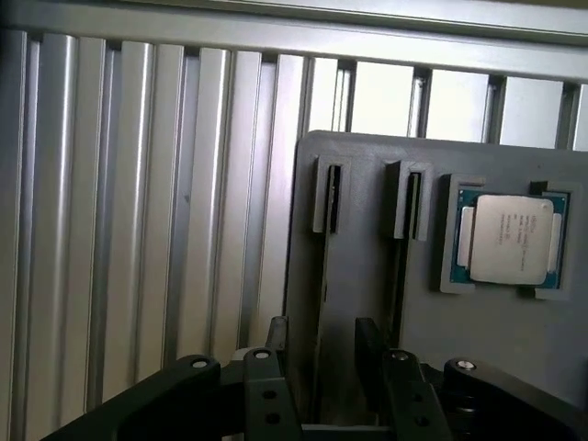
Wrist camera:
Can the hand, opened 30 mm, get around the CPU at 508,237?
No.
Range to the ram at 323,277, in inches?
7.0 in.
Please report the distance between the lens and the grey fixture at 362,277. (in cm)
18.4 cm.
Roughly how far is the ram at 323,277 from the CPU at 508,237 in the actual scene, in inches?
3.5 in.
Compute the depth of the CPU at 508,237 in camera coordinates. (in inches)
6.7 in.
